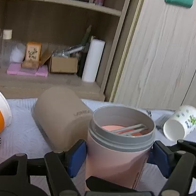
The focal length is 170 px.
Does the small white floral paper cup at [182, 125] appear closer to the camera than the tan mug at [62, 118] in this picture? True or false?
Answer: false
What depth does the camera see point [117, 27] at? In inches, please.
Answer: Roughly 23.7 inches.
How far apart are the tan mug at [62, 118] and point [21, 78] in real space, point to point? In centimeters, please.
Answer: 49.1 centimeters or so.
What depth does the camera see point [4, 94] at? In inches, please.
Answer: Roughly 22.4 inches.
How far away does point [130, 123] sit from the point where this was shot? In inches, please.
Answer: It's about 6.3 inches away.
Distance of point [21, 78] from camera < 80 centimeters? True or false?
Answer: true
